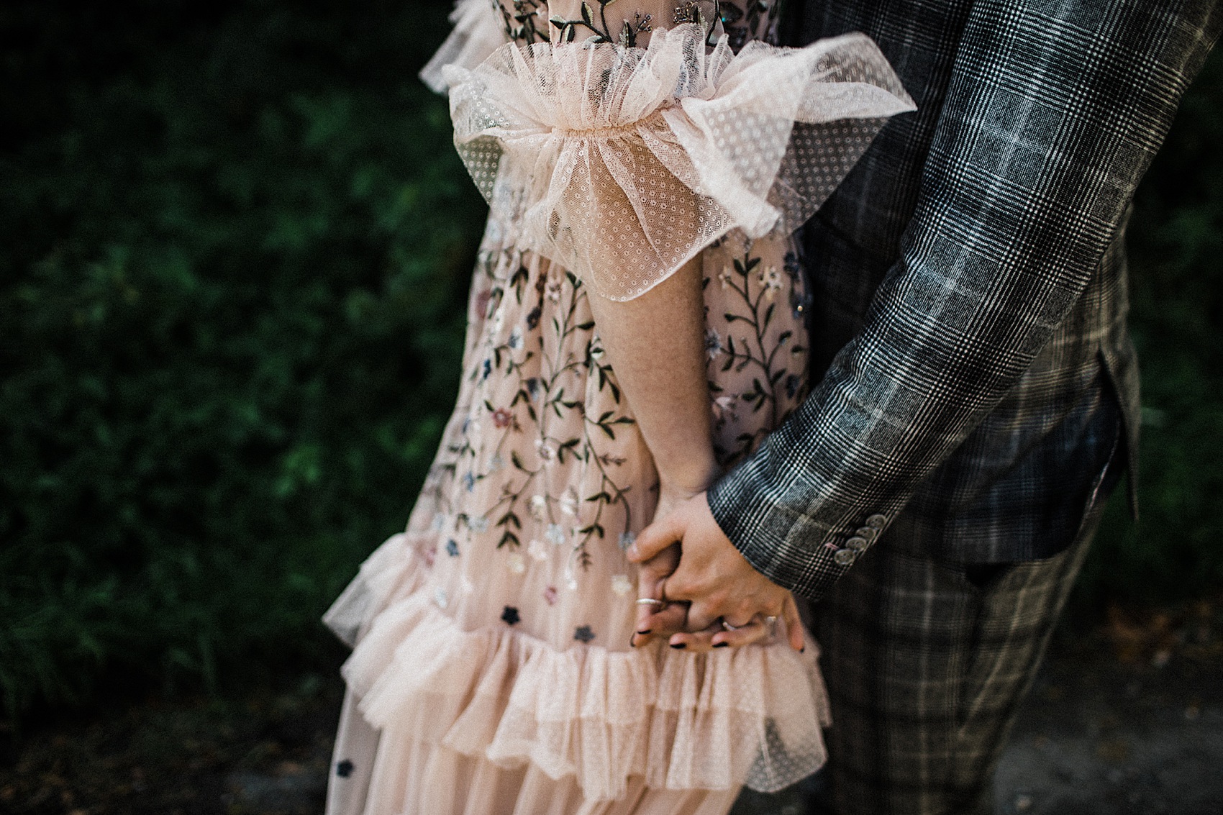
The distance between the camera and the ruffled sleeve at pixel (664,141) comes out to 94.1 cm.
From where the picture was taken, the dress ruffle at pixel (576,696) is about 107.0 cm away.
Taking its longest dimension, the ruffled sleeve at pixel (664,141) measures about 35.1 cm.
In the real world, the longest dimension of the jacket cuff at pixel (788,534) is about 13.1 cm.
